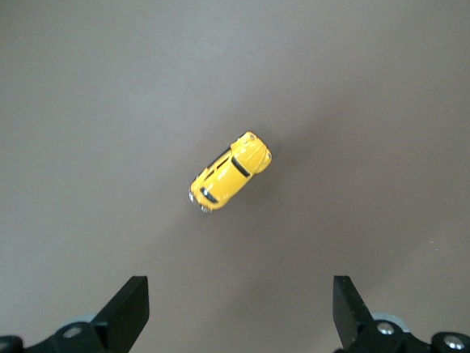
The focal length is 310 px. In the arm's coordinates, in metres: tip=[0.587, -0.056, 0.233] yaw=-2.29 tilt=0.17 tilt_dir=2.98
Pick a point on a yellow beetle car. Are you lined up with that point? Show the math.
Yellow beetle car: pixel (247, 157)
Where the gripper would land: (236, 176)
Error right in the picture: about 0.013 m
Error up in the picture: about 0.021 m
Picture right, in the arm's axes = (cos(yaw), sin(yaw)) = (cos(-2.29), sin(-2.29)) = (-0.659, -0.752)
Picture up, in the arm's axes = (-sin(yaw), cos(yaw)) = (0.752, -0.659)
Move = error right * picture right + error up * picture up = 0.013 * (-0.659, -0.752) + 0.021 * (0.752, -0.659) = (0.007, -0.024) m
New position = tip + move = (0.587, -0.056) + (0.007, -0.024) = (0.594, -0.080) m
Distance to move = sqrt(0.007^2 + (-0.024)^2) = 0.025 m
Lined up (within 0.02 m)? 0.025 >= 0.02, so no
